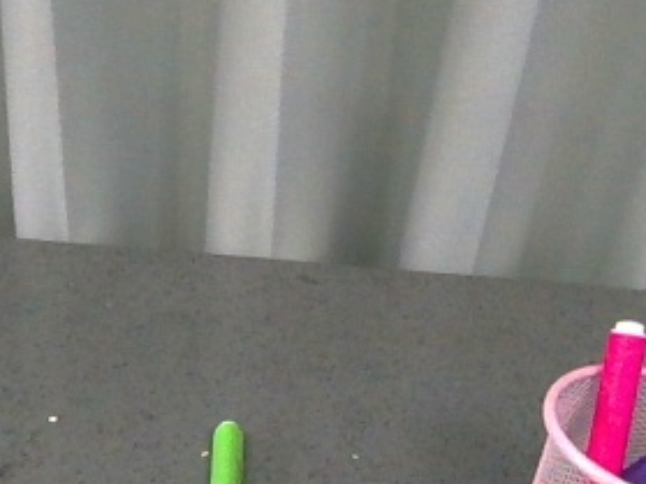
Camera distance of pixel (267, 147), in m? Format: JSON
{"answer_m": 0.63}
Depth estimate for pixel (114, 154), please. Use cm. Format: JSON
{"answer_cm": 66}
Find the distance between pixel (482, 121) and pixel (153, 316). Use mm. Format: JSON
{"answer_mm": 251}
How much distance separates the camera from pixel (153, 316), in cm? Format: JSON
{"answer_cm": 60}
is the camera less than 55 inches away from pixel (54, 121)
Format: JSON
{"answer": true}
